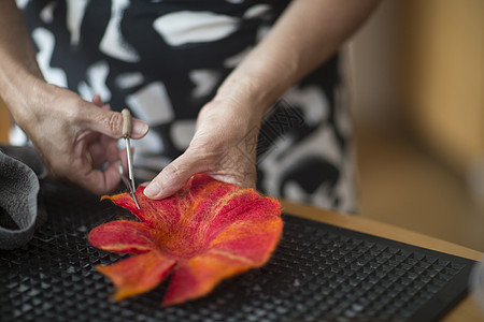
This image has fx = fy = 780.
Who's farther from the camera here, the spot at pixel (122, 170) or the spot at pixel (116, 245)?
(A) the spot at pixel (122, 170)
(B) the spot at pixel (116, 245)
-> (A) the spot at pixel (122, 170)
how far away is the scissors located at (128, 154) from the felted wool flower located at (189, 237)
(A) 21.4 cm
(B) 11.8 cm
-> (B) 11.8 cm
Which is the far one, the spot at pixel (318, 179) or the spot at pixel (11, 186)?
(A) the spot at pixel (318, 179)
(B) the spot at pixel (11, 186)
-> (A) the spot at pixel (318, 179)
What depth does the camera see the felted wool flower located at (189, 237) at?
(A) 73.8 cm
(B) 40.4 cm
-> (A) 73.8 cm
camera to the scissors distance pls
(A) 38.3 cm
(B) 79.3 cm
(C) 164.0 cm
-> (B) 79.3 cm
